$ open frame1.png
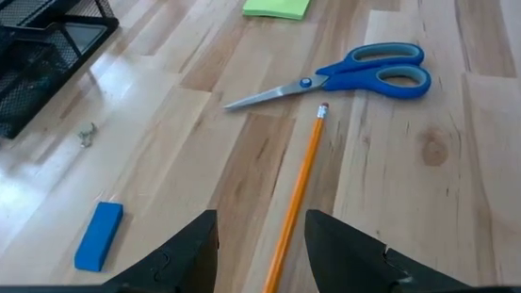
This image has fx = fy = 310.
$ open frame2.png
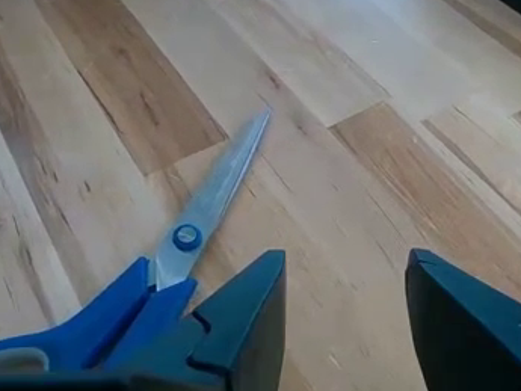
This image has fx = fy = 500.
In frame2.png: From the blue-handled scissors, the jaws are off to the right as seen in the photo.
